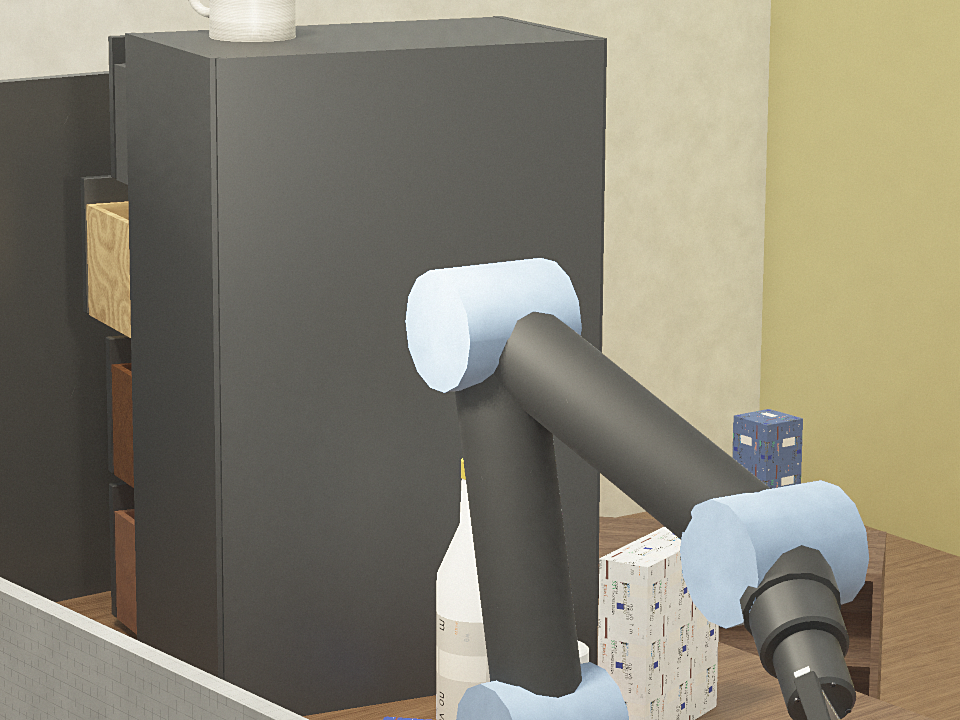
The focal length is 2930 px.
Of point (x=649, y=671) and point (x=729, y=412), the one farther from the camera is point (x=729, y=412).
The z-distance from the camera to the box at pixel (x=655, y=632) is 2.9 meters.
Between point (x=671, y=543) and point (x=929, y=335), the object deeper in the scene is point (x=929, y=335).
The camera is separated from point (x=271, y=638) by 3.0 meters.
